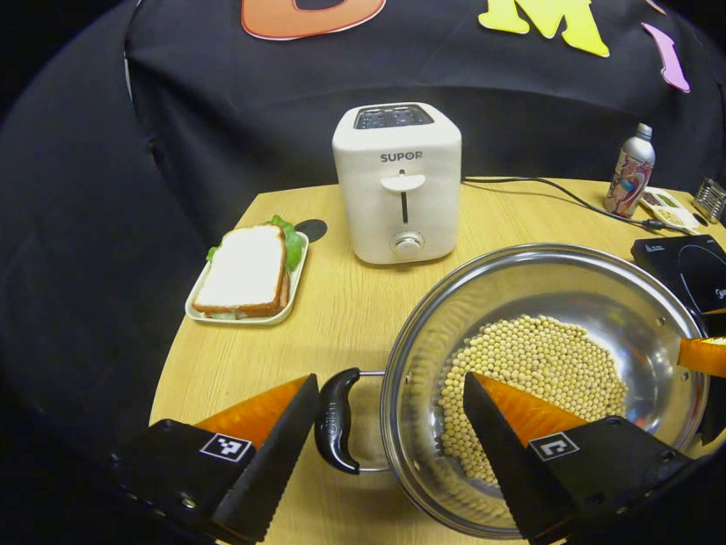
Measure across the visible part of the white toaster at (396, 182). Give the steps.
Physical size ~ 10.7 cm
Opposite edges: (340, 188), (460, 176)
Size in pixels = sqrt((460 - 340)**2 + (188 - 176)**2) = 121 px
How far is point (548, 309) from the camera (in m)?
0.222
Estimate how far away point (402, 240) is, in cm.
26.6
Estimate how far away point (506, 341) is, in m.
0.214
